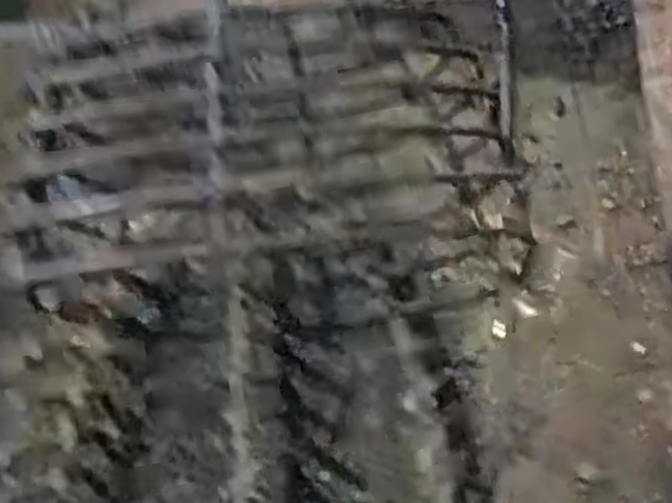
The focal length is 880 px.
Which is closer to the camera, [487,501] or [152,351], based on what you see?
[487,501]

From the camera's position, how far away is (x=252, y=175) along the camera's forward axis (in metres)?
0.445

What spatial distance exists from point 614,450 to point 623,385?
0.104ft

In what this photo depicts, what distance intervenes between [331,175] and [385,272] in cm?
5.5

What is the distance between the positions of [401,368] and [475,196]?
3.72 inches

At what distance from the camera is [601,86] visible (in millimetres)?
448

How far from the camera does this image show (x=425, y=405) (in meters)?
0.433

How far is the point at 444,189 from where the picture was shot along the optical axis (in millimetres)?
445

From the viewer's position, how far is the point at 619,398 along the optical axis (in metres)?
0.416

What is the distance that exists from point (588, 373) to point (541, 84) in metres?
0.152

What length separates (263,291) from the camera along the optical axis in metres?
0.449

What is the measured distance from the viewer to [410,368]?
438mm

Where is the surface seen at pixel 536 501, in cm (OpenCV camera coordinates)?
(9.6, 11.9, 41.4)

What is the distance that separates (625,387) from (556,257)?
0.238 ft

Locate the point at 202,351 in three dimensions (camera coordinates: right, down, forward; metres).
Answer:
(-0.063, 0.049, 0.454)

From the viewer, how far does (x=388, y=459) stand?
43.2cm

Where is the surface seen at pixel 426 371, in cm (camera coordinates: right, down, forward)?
(4.6, 5.9, 43.7)

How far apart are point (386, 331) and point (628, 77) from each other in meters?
0.184

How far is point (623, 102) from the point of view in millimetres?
445
